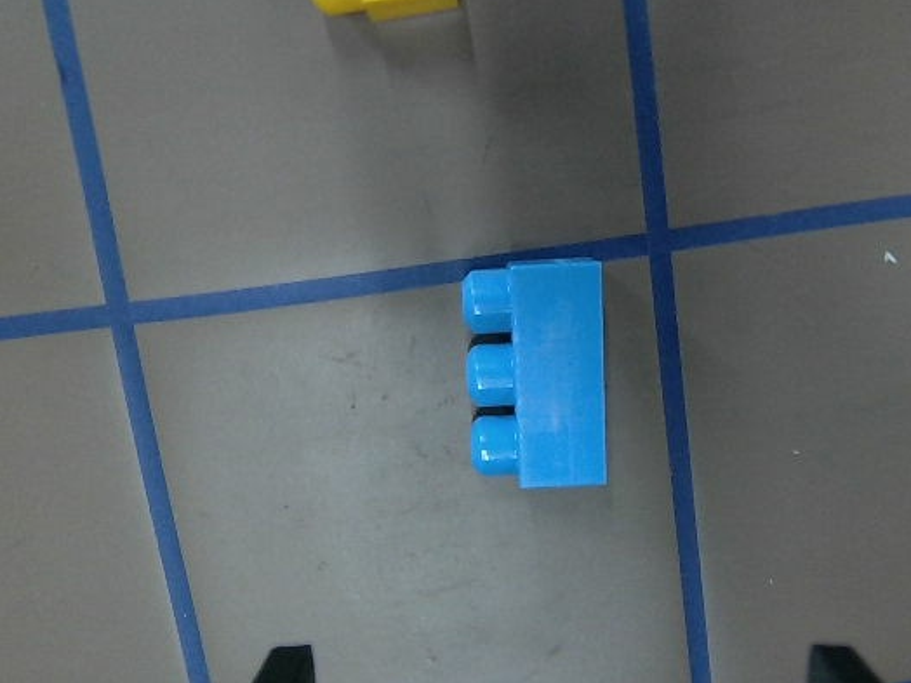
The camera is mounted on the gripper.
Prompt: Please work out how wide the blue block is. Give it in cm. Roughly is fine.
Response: about 6 cm

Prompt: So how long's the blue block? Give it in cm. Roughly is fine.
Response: about 9 cm

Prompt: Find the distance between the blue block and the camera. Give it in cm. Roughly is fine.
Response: about 33 cm

